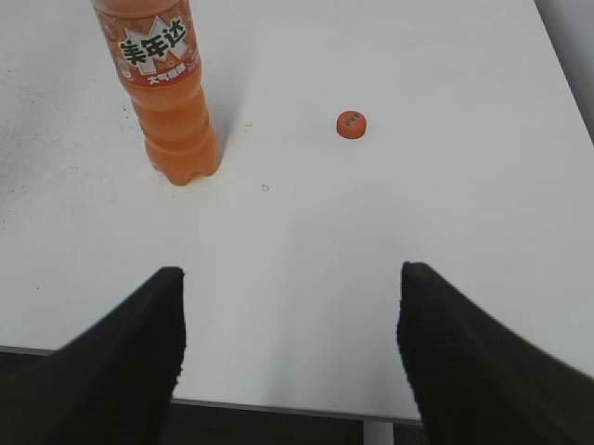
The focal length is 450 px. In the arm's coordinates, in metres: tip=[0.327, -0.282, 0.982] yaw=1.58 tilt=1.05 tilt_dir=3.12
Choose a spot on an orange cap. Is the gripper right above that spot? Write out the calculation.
Orange cap: at (351, 125)
Where the gripper would land: (275, 439)
Gap right in the picture ≈ 0.074 m
Gap up in the picture ≈ 0.276 m
Picture right, in the arm's axes = (cos(yaw), sin(yaw)) = (cos(1.58), sin(1.58)) = (-0.009, 1.000)
Picture up, in the arm's axes = (-sin(yaw), cos(yaw)) = (-1.000, -0.009)
Move = gap right × picture right + gap up × picture up = 0.074 × (-0.009, 1.000) + 0.276 × (-1.000, -0.009) = (-0.277, 0.072) m
New position = tip + move = (0.327, -0.282) + (-0.277, 0.072) = (0.050, -0.210) m
Length of the move = √((-0.277)² + 0.072²) = 0.286 m
Lined up (within 0.02 m)? 0.286 ≥ 0.02, so no
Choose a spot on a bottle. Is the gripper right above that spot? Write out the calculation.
Bottle: at (149, 32)
Where the gripper would land: (275, 439)
Gap right in the picture ≈ -0.085 m
Gap up in the picture ≈ 0.213 m
Picture right, in the arm's axes = (cos(yaw), sin(yaw)) = (cos(1.58), sin(1.58)) = (-0.009, 1.000)
Picture up, in the arm's axes = (-sin(yaw), cos(yaw)) = (-1.000, -0.009)
Move = gap right × picture right + gap up × picture up = -0.085 × (-0.009, 1.000) + 0.213 × (-1.000, -0.009) = (-0.212, -0.087) m
New position = tip + move = (0.327, -0.282) + (-0.212, -0.087) = (0.115, -0.369) m
Length of the move = √((-0.212)² + (-0.087)²) = 0.229 m
Lined up (within 0.02 m)? 0.229 ≥ 0.02, so no
